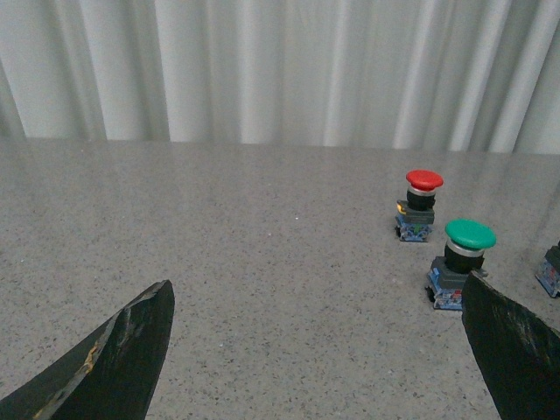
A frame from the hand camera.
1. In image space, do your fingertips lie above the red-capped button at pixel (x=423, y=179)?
No.
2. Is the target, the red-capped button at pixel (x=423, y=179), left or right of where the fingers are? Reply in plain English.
Compared with the jaws, the red-capped button at pixel (x=423, y=179) is off to the right.
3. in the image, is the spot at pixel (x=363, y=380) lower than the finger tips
Yes.
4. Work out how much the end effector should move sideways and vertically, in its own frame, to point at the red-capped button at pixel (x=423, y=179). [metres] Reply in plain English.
In the end effector's frame, pointing the fingers straight at the red-capped button at pixel (x=423, y=179) calls for a shift of 0.144 metres to the right and 0.083 metres down.
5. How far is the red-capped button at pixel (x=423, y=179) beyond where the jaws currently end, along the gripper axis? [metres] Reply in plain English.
The fingertips would come level with the red-capped button at pixel (x=423, y=179) after a forward move of 0.261 metres.
